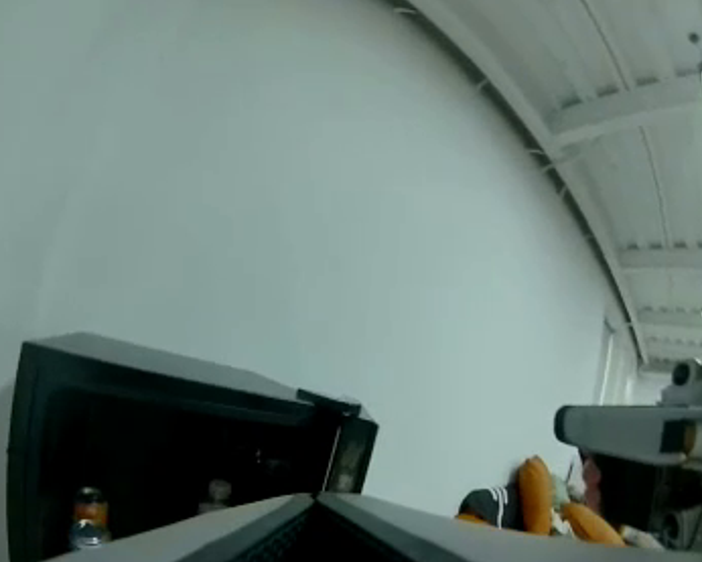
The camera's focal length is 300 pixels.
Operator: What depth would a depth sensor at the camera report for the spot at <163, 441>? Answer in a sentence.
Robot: I'd estimate 18.3 inches.
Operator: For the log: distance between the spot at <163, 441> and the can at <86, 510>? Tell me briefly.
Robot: About 7.8 inches.
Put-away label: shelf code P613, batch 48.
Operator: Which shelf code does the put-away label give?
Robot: The label gives shelf code P613.
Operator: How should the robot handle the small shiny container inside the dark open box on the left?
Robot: Reach in slowly and grip it gently around its sides, keeping it upright and clear of the box walls.
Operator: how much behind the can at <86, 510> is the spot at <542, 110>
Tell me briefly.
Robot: Around 58.3 inches, I think.
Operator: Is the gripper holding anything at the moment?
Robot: Nothing that can be seen.
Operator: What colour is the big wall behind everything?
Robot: The wall is a pale white with a slight bluish-green tint.
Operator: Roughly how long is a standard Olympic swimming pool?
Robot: 50 metres
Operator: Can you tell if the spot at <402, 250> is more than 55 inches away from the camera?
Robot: No.
